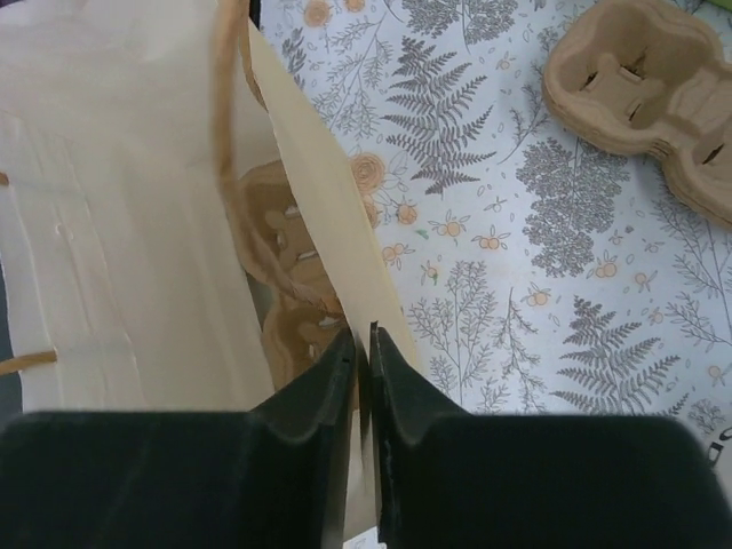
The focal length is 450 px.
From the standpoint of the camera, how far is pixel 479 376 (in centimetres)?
38.1

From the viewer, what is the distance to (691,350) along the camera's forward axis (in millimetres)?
351

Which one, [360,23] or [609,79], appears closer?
[609,79]

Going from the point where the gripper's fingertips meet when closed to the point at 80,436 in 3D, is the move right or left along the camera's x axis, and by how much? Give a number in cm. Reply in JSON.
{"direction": "left", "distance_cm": 2.0}

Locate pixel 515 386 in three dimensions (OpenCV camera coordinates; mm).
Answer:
(124, 89, 375)

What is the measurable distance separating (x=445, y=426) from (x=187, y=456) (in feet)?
0.06

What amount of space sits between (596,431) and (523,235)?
37.5 centimetres

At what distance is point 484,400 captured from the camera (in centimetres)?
37.8

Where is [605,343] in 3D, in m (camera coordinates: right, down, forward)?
(0.195, 0.052, 0.364)

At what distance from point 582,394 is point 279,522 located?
375 mm

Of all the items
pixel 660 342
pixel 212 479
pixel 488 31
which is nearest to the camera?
pixel 212 479

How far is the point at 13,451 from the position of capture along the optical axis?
3.3 cm

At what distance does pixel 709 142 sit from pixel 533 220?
13.2cm

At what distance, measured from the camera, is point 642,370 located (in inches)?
14.04

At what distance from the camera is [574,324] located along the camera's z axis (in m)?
0.37

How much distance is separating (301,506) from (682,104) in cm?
37.4

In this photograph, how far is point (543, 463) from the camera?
0.03m

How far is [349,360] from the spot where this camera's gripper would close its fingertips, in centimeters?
3.5

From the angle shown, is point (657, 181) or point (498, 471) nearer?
point (498, 471)

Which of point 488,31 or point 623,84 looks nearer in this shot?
point 623,84

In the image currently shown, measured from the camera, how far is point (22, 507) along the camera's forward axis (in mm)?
30

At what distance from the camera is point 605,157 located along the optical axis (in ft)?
1.24

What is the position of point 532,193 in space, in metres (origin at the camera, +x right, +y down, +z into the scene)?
(0.143, -0.074, 0.387)

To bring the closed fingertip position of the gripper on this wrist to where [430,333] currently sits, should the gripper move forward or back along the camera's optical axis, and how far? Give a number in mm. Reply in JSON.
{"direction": "forward", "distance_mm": 243}

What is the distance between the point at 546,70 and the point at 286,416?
1.147 ft

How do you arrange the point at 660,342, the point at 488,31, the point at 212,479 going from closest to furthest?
the point at 212,479, the point at 660,342, the point at 488,31

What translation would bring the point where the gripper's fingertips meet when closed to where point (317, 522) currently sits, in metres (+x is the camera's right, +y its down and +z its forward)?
(-0.006, 0.015, -0.086)
